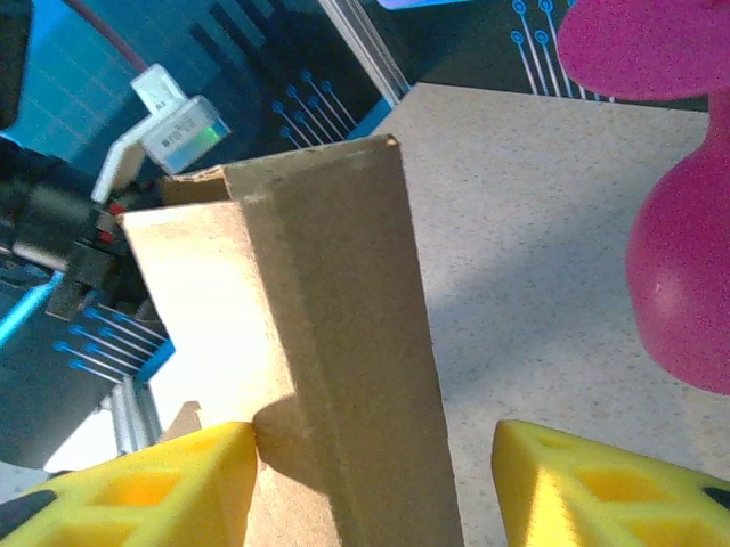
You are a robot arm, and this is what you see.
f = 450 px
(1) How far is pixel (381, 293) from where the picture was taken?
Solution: 9.0 cm
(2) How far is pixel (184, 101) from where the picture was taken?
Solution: 22.8 cm
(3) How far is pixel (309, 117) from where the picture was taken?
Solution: 79.9 cm
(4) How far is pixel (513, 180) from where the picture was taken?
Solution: 53.7 cm
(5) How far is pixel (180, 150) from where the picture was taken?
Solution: 22.7 cm
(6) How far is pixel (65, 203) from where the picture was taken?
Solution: 23.0 cm
